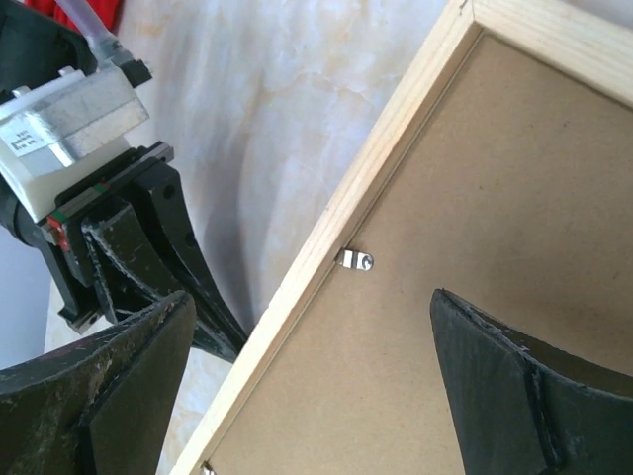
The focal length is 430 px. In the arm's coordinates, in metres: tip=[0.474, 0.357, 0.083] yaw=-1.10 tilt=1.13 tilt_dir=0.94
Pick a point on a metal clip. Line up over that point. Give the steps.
Metal clip: at (353, 259)
Where the gripper would land: (399, 293)
Offset right in the picture ≈ -0.021 m
Offset up in the picture ≈ 0.015 m
Picture right, in the arm's axes = (cos(yaw), sin(yaw)) = (cos(-1.10), sin(-1.10)) = (0.454, -0.891)
Picture up, in the arm's axes = (-sin(yaw), cos(yaw)) = (0.891, 0.454)
Move = offset right * picture right + offset up * picture up = -0.021 * (0.454, -0.891) + 0.015 * (0.891, 0.454) = (0.004, 0.026) m
Goal = tip + move = (0.474, 0.357) + (0.004, 0.026) = (0.478, 0.383) m
Distance to move = sqrt(0.004^2 + 0.026^2) = 0.026 m
Lined up to begin with (within 0.02 m)? 0.026 >= 0.02, so no
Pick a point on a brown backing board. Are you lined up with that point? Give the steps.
Brown backing board: at (555, 210)
Where the gripper would land: (399, 293)
Offset right in the picture ≈ 0.064 m
Offset up in the picture ≈ 0.031 m
Picture right, in the arm's axes = (cos(yaw), sin(yaw)) = (cos(-1.10), sin(-1.10)) = (0.454, -0.891)
Picture up, in the arm's axes = (-sin(yaw), cos(yaw)) = (0.891, 0.454)
Move = offset right * picture right + offset up * picture up = 0.064 * (0.454, -0.891) + 0.031 * (0.891, 0.454) = (0.057, -0.043) m
Goal = tip + move = (0.474, 0.357) + (0.057, -0.043) = (0.531, 0.314) m
Distance to move = sqrt(0.057^2 + (-0.043)^2) = 0.071 m
Lined up (within 0.02 m)? 0.071 >= 0.02, so no
